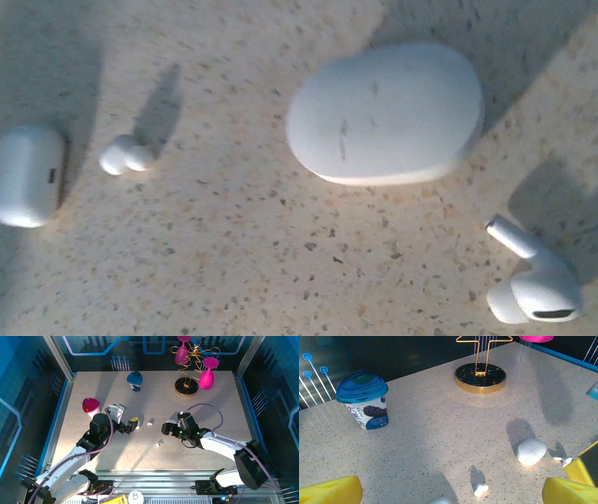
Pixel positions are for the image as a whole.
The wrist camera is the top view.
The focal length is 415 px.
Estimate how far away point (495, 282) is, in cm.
12.6
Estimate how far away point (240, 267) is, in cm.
17.1
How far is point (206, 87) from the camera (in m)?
0.19
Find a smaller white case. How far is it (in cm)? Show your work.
Position in the image: (28, 175)
Edge pixels: (22, 226), (34, 123)
Size in pixels = sqrt((34 - 22)**2 + (226 - 123)**2) = 104 px
Physical size ~ 5.7 cm
Distance from the camera = focal length * physical size / size in pixels = 415 * 5.7 / 104 = 22.7 cm
